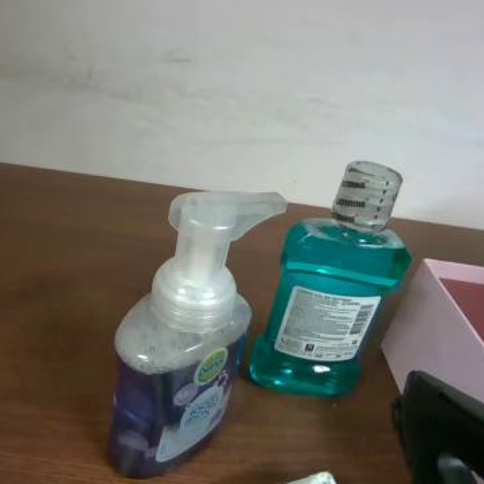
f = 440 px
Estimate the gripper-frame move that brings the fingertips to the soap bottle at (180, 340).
0.5 cm left / 5.9 cm down / 9.3 cm forward
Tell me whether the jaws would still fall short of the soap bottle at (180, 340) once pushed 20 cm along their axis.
no
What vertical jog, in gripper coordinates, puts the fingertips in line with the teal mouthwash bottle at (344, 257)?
4.8 cm down
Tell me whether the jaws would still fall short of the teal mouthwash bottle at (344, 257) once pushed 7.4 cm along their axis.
yes
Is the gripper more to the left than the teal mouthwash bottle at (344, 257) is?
yes
